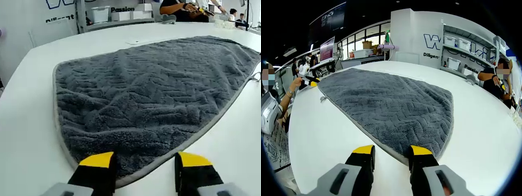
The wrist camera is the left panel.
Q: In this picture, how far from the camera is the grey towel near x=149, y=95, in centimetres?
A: Roughly 19.2 centimetres
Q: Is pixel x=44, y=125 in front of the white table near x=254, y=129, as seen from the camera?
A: No
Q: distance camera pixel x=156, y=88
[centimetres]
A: Roughly 20.6 centimetres
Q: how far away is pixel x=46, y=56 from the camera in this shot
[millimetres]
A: Roughly 493 millimetres
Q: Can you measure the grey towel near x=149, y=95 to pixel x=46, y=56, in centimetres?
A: Roughly 51.6 centimetres
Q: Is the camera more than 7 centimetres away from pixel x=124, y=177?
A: Yes
